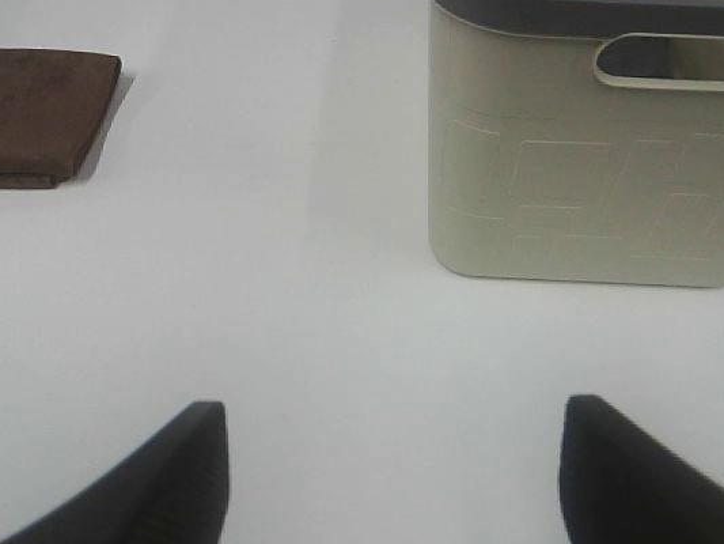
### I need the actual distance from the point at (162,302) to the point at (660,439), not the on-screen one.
roughly 31.5 centimeters

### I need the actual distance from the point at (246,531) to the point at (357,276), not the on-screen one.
roughly 17.7 centimeters

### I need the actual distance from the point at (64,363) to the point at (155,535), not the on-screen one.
roughly 36.4 centimeters

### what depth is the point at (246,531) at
roughly 35.4 centimeters

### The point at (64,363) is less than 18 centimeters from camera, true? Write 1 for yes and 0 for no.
0

